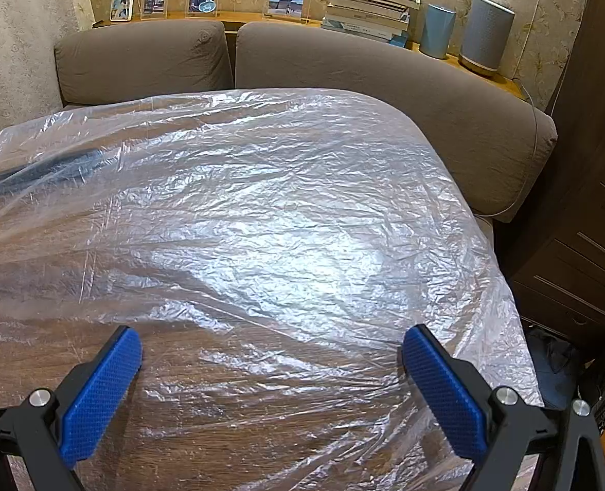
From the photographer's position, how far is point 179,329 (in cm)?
10.6

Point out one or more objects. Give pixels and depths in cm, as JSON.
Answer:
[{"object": "brown sofa", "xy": [368, 78], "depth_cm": 69.5}]

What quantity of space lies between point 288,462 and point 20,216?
0.601 ft

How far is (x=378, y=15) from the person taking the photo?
693mm

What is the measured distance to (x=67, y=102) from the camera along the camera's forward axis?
3.545ft

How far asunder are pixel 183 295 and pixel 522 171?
88.0 cm

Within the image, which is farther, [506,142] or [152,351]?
[506,142]

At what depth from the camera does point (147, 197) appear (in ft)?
0.463

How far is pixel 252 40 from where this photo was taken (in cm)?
72.9

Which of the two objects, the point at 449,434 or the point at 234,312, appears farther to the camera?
the point at 234,312

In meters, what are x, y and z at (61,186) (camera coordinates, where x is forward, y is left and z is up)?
(0.143, 0.137, 0.034)

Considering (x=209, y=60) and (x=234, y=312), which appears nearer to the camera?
(x=234, y=312)

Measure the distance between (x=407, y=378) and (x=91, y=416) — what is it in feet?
0.331

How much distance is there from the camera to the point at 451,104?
0.656m

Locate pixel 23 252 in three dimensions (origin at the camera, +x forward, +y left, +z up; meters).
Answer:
(0.116, 0.140, -0.004)

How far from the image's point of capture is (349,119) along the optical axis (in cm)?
19.3

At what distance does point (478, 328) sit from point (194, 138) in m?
0.175

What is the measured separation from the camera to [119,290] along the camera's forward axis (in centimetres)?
11.2
